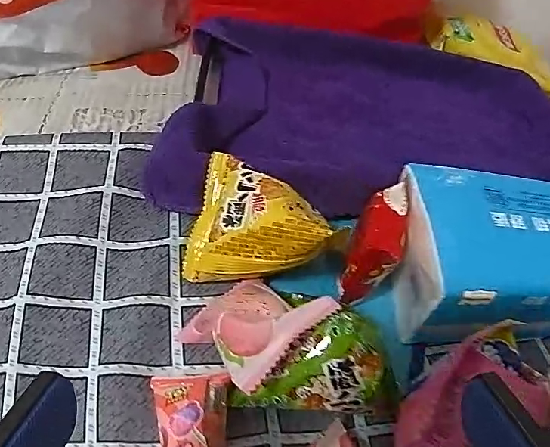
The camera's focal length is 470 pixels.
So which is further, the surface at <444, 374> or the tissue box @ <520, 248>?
tissue box @ <520, 248>

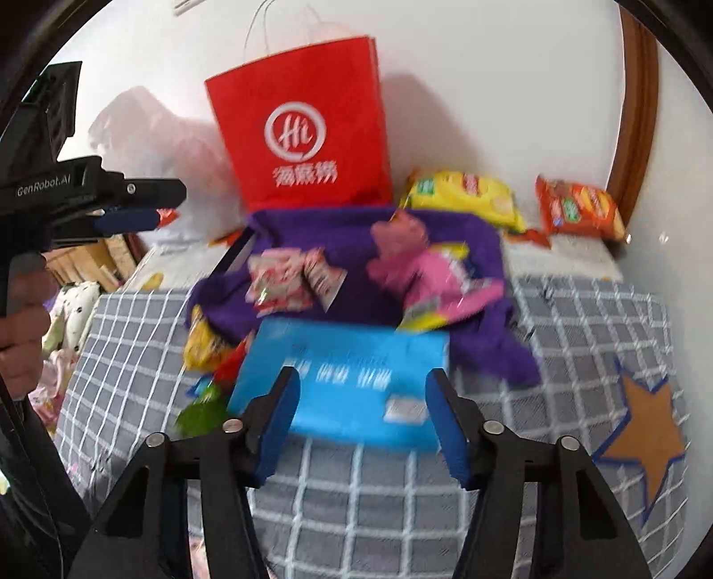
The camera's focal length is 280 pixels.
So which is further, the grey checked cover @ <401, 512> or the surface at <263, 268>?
surface at <263, 268>

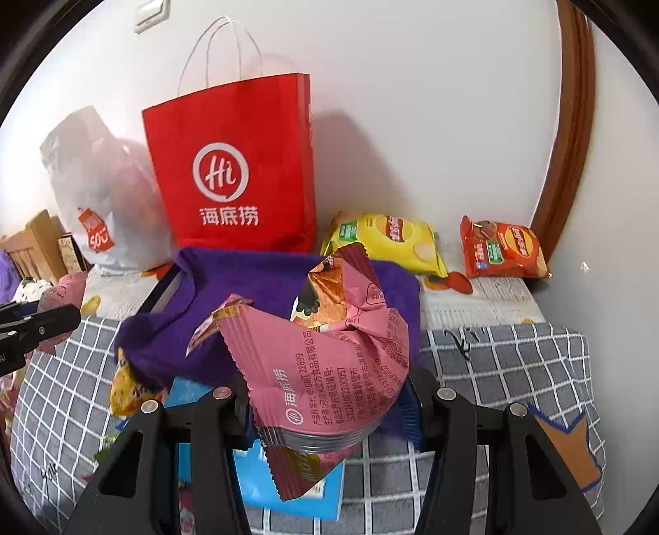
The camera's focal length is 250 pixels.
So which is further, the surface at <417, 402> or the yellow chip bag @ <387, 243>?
yellow chip bag @ <387, 243>

